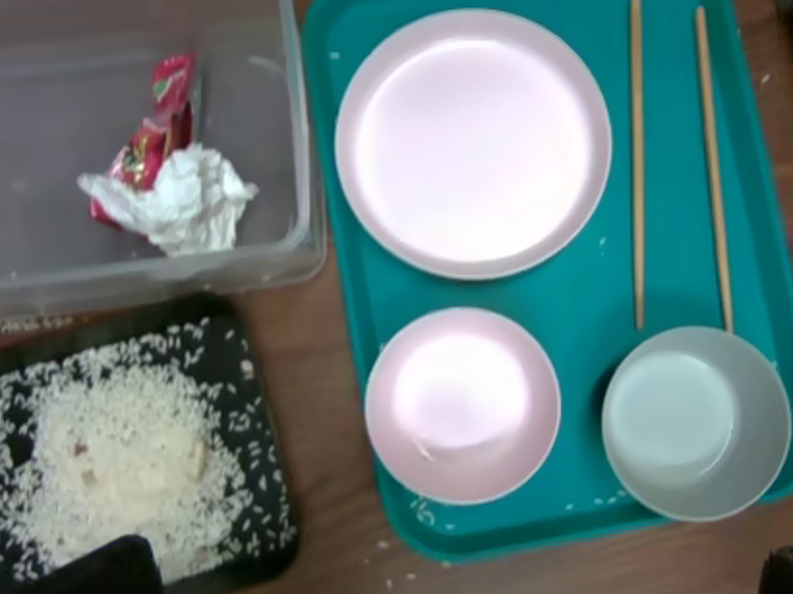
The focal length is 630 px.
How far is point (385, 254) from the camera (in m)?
0.437
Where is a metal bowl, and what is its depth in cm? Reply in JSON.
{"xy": [695, 420], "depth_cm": 43.2}
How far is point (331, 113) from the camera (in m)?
0.438
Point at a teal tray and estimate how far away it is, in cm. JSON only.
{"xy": [587, 339], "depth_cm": 43.8}
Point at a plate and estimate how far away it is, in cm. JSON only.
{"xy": [470, 142], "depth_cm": 43.9}
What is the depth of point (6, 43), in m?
0.410
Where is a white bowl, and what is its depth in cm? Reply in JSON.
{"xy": [461, 403], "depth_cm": 41.8}
